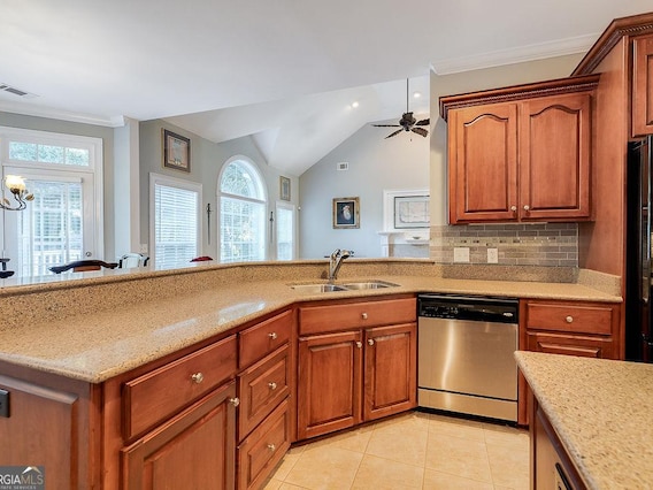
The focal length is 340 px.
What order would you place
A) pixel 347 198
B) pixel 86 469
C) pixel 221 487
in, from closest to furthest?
pixel 86 469 < pixel 221 487 < pixel 347 198

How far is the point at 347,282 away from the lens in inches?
105

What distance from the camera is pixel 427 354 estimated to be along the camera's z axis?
2238 millimetres

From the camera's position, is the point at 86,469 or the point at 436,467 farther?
the point at 436,467

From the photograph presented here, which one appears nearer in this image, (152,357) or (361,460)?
(152,357)

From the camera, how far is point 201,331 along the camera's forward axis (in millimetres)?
1186

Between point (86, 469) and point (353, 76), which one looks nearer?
point (86, 469)

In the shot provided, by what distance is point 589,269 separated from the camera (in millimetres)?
2271

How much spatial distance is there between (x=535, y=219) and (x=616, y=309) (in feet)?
2.44

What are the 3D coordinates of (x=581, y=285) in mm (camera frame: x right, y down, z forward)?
(1770, 284, 2301)

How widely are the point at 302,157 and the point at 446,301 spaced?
19.6ft

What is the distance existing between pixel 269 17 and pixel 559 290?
2.62 metres

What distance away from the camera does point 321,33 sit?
8.18ft

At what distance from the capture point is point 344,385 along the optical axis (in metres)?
2.05

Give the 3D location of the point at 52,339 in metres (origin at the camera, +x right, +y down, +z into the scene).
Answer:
(-0.84, 0.29, 1.09)

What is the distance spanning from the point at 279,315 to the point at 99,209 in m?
3.71

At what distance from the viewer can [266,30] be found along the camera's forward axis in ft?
8.17

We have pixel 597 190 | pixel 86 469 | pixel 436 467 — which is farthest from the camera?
pixel 597 190

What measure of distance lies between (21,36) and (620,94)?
4.03m

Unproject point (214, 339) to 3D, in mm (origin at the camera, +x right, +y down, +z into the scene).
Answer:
(-407, 346, 1263)

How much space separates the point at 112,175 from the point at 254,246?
2888 mm

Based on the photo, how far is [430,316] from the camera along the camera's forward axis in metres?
2.22

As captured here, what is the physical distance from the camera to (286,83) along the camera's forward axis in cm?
337
